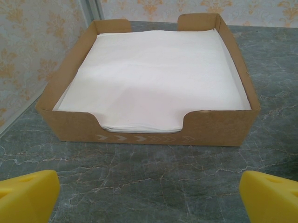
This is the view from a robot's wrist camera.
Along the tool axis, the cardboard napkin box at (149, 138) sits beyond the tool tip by 8.9 cm.
